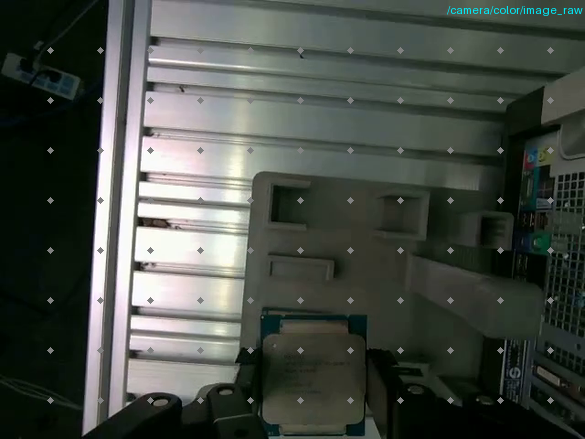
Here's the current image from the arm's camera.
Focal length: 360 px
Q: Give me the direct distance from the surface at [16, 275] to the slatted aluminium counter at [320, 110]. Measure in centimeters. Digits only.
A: 119.6
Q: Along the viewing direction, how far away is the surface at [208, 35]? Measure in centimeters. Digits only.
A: 31.2
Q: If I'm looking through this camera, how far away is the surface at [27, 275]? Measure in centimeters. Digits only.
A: 109.8
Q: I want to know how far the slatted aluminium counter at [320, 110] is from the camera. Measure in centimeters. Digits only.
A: 31.7
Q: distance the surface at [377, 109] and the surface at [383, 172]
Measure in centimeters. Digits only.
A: 5.6
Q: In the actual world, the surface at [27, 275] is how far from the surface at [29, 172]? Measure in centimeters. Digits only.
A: 31.3
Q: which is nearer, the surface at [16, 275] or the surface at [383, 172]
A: surface at [383, 172]
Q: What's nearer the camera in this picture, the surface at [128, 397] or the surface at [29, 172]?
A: surface at [128, 397]
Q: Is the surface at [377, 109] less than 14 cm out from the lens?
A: No
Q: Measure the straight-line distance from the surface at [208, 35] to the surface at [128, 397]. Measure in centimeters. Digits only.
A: 32.9
